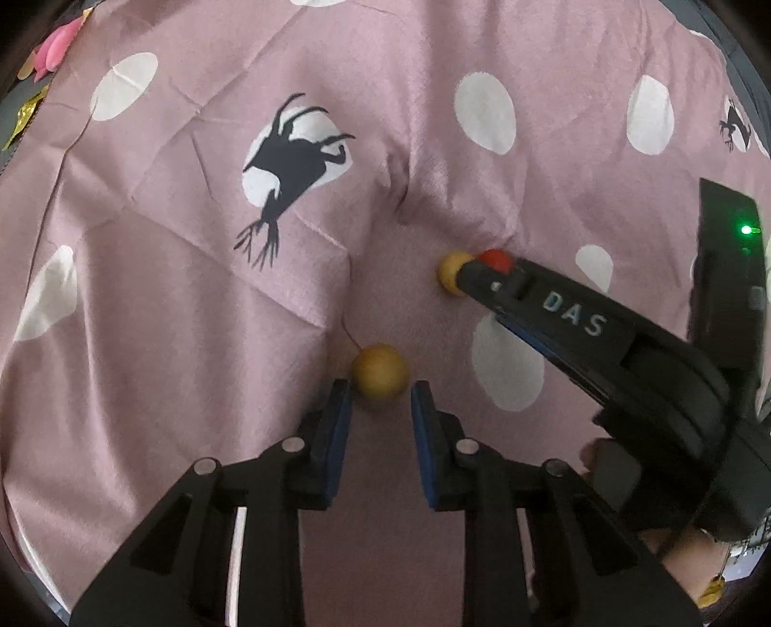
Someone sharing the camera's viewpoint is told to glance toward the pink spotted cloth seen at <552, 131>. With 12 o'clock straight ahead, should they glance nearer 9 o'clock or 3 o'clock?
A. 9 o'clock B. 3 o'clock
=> B.
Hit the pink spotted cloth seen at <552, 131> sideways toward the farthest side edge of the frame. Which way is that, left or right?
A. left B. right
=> A.
